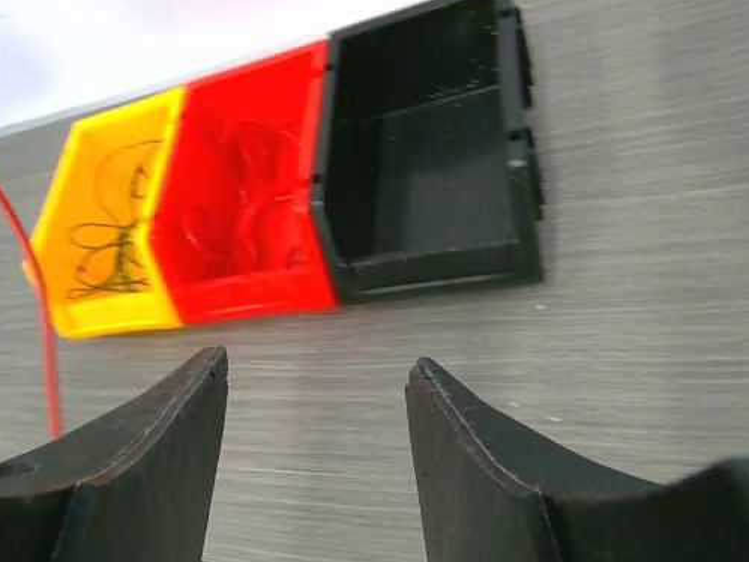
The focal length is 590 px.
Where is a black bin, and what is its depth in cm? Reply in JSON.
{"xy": [431, 148], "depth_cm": 40.8}
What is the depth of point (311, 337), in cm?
38.9
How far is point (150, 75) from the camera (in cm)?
63.9
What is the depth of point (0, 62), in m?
0.664
